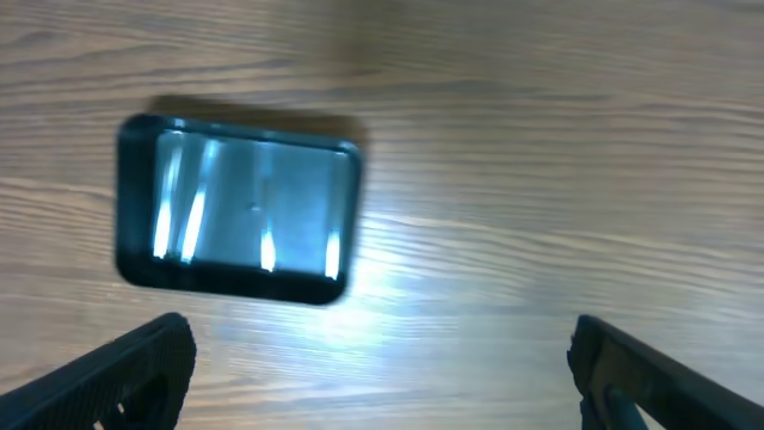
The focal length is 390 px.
Query: how far in front of the tool tip is the black tray at x=129, y=215, along the approach
Tell me briefly.
Result: Still 196 millimeters.
Query: Left or right of the claw is the black tray at x=129, y=215? Tell me briefly.
Result: Confirmed: left.
